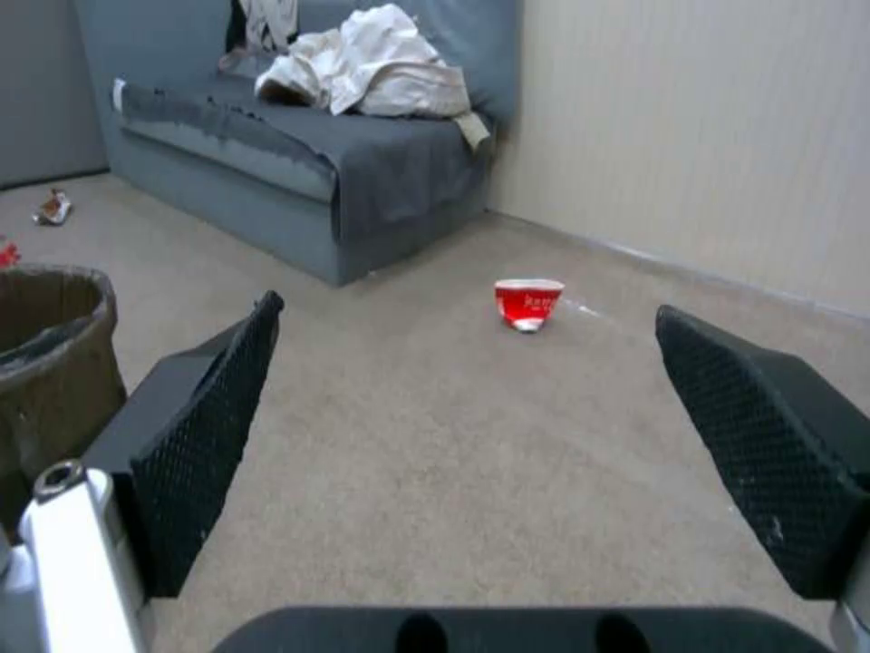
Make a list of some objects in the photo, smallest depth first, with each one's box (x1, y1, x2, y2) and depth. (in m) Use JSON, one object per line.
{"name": "brown trash bin", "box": [0, 265, 127, 534], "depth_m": 0.418}
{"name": "gray sofa", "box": [76, 0, 520, 285], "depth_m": 1.001}
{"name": "red paper cup", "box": [495, 279, 565, 333], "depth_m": 1.006}
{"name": "gray blanket", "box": [122, 73, 489, 241], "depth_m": 1.110}
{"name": "white cloth", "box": [255, 4, 470, 117], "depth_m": 1.235}
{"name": "crumpled wrapper", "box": [33, 189, 72, 226], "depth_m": 1.449}

